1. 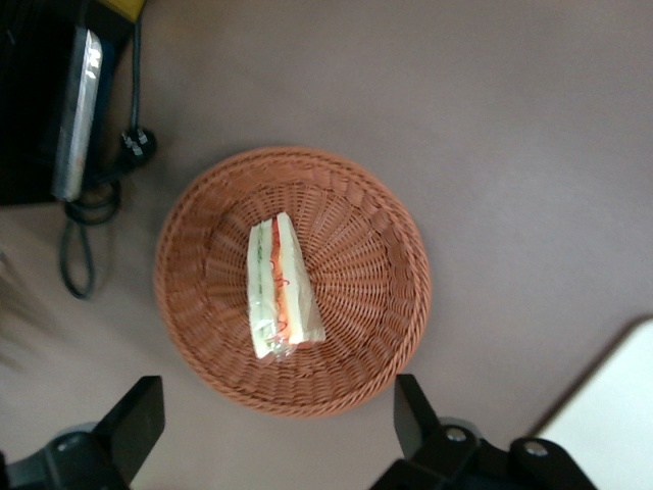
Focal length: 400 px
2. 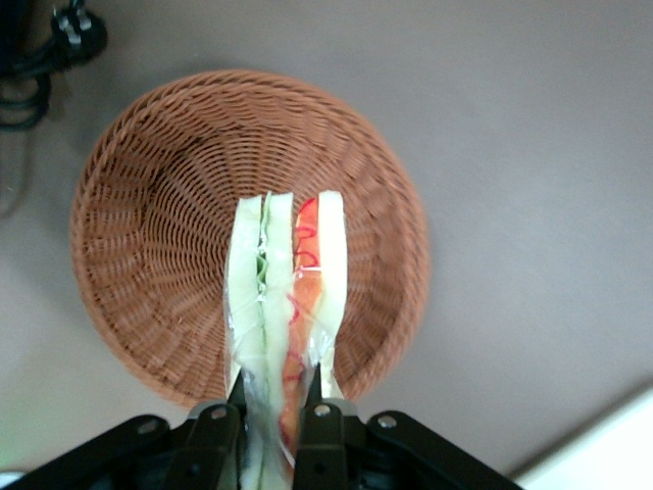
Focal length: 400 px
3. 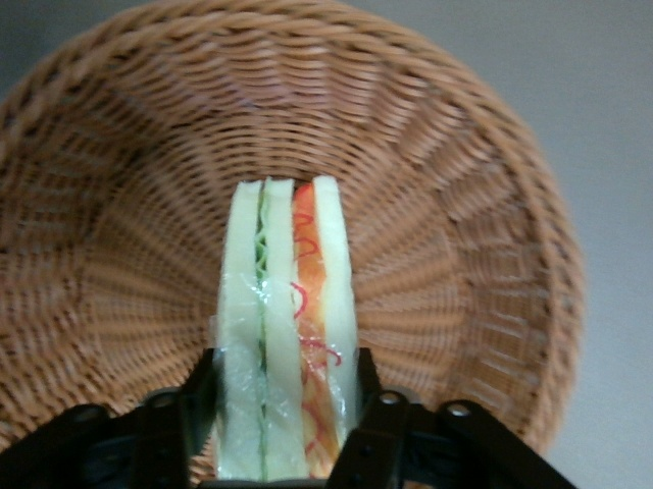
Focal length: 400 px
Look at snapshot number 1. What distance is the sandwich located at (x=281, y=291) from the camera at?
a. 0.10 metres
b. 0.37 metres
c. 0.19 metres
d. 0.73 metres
b
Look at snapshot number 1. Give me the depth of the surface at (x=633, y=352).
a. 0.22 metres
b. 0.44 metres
b
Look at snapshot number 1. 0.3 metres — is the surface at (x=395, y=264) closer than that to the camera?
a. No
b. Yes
a
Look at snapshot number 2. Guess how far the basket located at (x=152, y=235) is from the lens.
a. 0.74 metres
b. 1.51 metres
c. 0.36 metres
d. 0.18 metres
c
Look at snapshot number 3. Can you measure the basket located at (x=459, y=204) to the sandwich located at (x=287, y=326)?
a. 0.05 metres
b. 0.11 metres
b
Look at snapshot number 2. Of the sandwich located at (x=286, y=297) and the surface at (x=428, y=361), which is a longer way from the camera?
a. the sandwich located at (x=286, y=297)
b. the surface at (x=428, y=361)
b
